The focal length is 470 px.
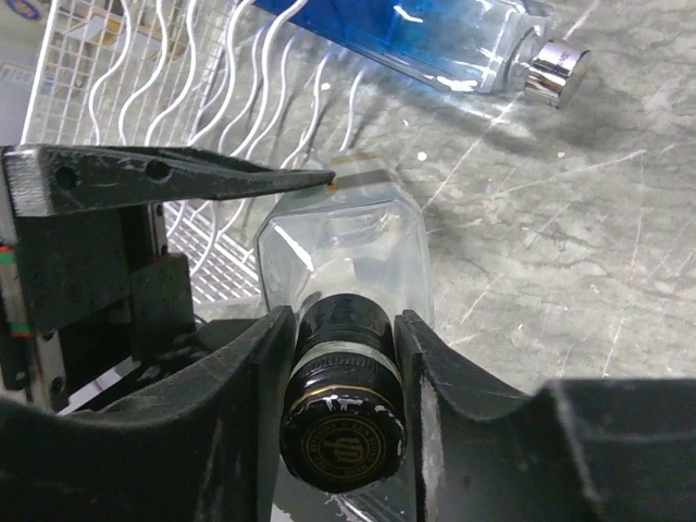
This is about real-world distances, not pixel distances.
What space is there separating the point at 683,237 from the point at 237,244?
1.180ft

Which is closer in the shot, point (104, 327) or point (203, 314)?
point (104, 327)

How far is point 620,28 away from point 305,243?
0.782 ft

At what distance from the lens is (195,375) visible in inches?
3.53

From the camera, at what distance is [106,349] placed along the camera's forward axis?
0.202 metres

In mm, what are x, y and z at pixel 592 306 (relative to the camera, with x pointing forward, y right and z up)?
(290, 153, -28)

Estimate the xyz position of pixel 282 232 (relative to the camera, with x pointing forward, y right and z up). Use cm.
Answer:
(20.3, -2.8, 1.2)

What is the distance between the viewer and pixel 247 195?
0.200 m

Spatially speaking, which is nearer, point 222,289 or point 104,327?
point 104,327

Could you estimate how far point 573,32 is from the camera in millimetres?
290

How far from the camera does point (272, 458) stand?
4.53 inches

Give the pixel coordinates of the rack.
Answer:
(165, 65)

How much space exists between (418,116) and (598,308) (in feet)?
0.603

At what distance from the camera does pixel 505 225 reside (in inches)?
12.55

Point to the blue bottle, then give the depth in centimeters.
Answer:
[438,37], 31.5 centimeters

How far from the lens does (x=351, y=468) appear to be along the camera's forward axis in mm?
113

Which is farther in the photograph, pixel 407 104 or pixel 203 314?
pixel 203 314

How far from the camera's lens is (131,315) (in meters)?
0.205

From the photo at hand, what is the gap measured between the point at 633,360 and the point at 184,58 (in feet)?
1.608
